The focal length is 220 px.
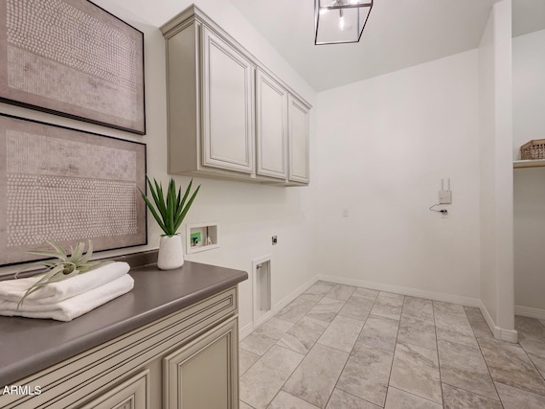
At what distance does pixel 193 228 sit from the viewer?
1599mm

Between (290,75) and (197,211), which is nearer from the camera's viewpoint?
(197,211)

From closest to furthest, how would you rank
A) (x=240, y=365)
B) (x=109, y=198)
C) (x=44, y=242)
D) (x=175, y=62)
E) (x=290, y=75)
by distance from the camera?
(x=44, y=242), (x=109, y=198), (x=175, y=62), (x=240, y=365), (x=290, y=75)

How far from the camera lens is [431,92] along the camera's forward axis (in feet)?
8.77

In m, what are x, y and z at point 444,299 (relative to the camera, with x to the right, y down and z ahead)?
(2.08, 1.14, 2.61)

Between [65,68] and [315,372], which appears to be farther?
[315,372]

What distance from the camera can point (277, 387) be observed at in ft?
4.79

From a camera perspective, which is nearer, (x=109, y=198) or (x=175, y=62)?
(x=109, y=198)

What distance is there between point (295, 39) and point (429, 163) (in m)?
2.13

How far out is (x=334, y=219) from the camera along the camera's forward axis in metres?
3.34

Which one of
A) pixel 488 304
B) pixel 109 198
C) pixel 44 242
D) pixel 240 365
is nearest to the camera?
pixel 44 242

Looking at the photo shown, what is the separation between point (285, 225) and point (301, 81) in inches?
78.5

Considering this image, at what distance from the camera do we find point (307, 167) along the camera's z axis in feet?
8.63

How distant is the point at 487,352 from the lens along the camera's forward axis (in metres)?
1.71

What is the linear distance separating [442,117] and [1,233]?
12.1ft

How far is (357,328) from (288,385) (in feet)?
3.12

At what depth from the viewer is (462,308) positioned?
2.43m

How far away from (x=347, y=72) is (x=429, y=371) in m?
3.24

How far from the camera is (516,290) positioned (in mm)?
2275

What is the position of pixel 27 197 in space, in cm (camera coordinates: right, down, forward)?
(-97, -3, 91)

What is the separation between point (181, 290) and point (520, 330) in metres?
2.98

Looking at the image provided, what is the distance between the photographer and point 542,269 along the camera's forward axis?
2.16m

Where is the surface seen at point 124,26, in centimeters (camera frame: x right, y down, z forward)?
(-80, -96, 123)
